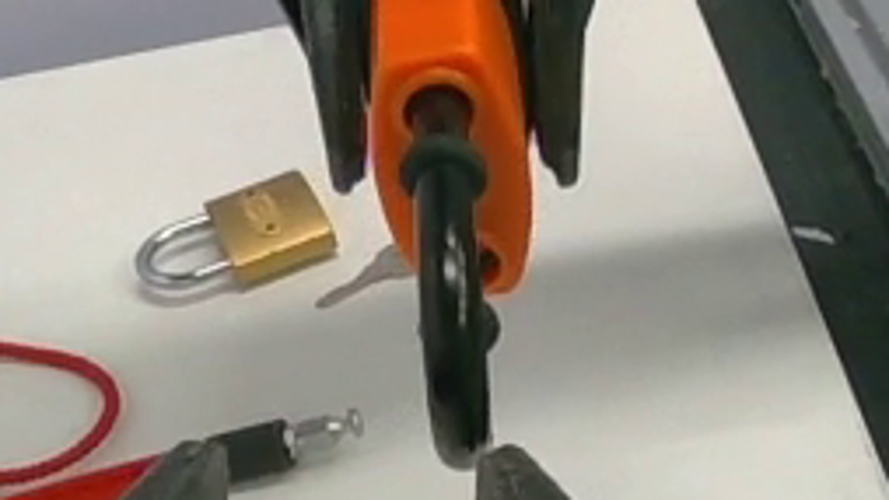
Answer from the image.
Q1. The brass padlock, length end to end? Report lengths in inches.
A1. Somewhere around 2.8 in.

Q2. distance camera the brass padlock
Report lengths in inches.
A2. 19.8 in.

